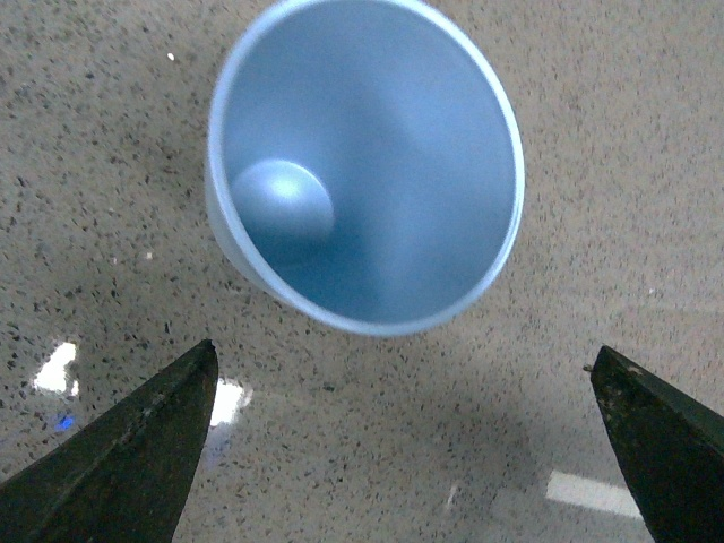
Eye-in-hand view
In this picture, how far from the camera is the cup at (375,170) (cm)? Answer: 16.6 cm
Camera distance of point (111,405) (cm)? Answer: 16.6 cm
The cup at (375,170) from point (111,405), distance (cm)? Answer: 13.0 cm
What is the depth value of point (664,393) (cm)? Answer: 8.3 cm
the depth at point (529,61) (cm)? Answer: 25.2 cm
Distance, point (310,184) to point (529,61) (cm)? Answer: 15.3 cm
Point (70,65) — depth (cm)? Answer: 16.0 cm
